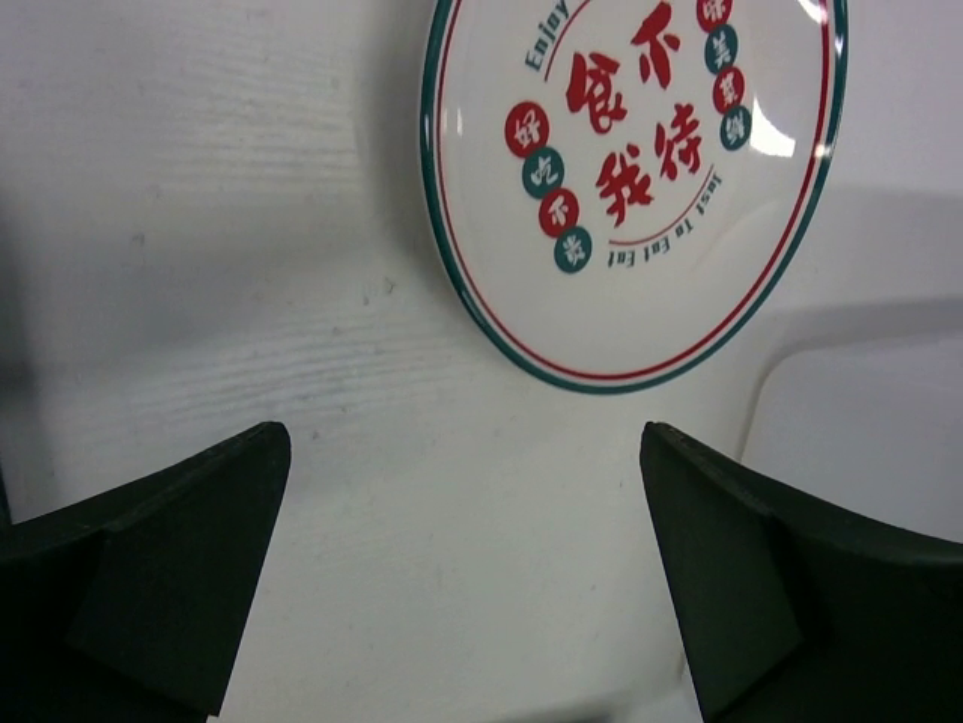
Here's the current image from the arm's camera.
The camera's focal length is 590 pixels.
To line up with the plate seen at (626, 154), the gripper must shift right.
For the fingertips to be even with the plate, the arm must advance one hundred twenty-six millimetres.
